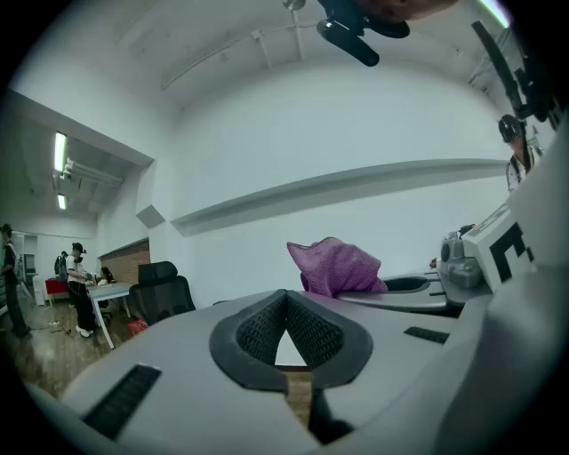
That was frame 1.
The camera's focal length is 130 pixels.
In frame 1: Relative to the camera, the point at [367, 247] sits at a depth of 86.8 centimeters.
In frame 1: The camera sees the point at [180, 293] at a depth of 93.0 centimeters.
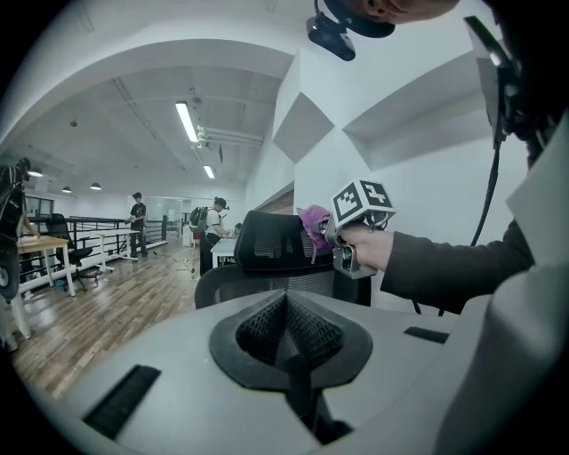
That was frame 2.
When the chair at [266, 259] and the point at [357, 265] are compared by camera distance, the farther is the chair at [266, 259].
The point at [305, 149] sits 66.9 centimeters from the camera.
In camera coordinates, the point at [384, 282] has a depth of 17.4 centimeters.
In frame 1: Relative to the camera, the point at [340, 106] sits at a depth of 90.4 centimeters.
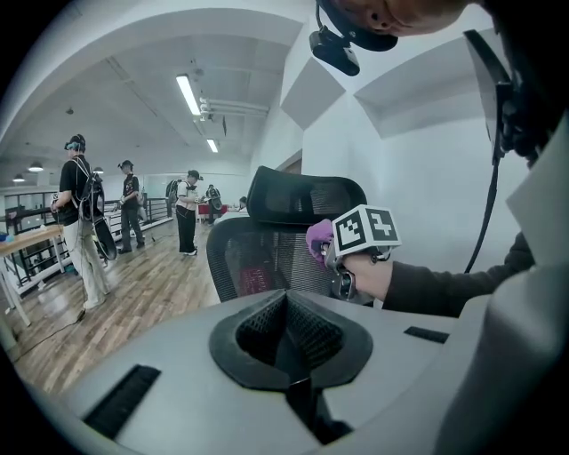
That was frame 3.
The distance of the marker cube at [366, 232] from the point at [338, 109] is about 58.5 centimeters.
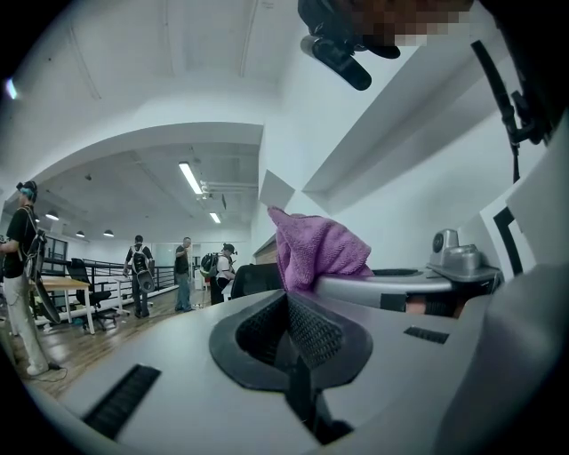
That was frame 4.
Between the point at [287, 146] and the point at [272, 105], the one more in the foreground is the point at [287, 146].
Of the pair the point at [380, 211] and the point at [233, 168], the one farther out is the point at [233, 168].
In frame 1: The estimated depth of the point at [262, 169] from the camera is 96.7 centimeters.
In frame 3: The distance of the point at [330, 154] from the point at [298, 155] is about 63.8 centimeters.
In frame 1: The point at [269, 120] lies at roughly 101.4 centimeters from the camera.
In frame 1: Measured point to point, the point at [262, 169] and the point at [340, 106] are 93.8 centimeters apart.
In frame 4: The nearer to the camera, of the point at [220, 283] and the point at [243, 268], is the point at [243, 268].
